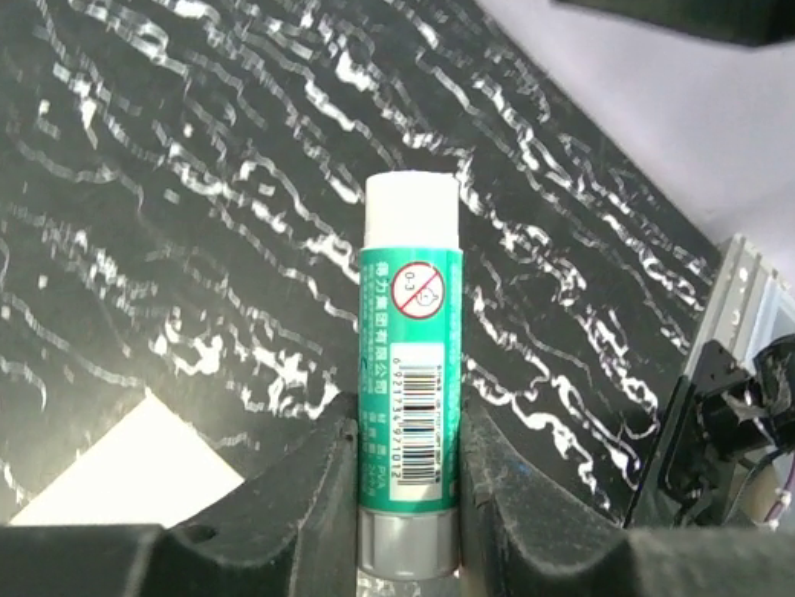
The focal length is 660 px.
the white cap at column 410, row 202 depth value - 0.118 metres
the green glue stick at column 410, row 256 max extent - 0.073 metres
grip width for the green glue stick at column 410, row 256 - 0.018 metres
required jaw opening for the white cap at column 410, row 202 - 0.017 metres
